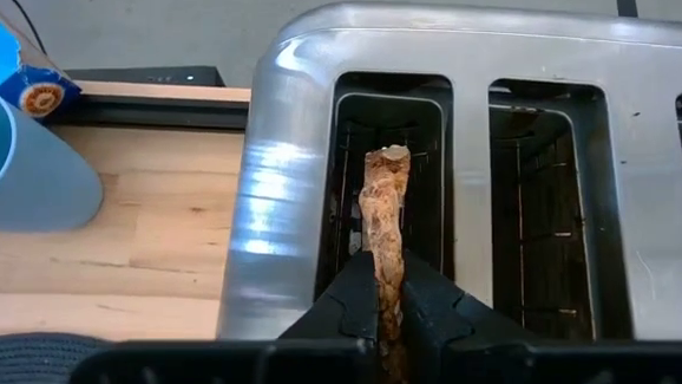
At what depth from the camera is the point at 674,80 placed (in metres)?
0.117

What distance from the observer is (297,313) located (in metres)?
0.105

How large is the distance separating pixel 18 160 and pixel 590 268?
26.5cm

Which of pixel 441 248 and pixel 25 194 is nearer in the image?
pixel 441 248

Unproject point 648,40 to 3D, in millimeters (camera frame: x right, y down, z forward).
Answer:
(101, -49, 121)

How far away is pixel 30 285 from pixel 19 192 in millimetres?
111

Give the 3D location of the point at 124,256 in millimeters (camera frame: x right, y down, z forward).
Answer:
(-163, 49, 289)

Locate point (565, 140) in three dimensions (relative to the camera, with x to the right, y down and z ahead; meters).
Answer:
(0.076, -0.018, 0.127)

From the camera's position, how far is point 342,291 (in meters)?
0.076

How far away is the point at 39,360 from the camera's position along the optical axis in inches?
10.50

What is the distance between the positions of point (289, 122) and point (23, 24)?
166.0 cm

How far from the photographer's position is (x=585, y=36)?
122 millimetres

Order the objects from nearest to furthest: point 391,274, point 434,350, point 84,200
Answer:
point 434,350 < point 391,274 < point 84,200

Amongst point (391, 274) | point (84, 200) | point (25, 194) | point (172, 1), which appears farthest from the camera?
point (172, 1)

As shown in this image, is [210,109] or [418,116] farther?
[210,109]

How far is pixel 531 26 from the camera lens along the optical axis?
123 millimetres

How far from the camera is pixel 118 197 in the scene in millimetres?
301

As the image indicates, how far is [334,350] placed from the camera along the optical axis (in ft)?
0.115

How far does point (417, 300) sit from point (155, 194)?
279mm

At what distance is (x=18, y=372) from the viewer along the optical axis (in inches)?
10.42

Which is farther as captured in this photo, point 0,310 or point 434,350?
point 0,310

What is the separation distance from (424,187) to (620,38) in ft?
0.265

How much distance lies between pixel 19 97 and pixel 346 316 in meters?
0.301
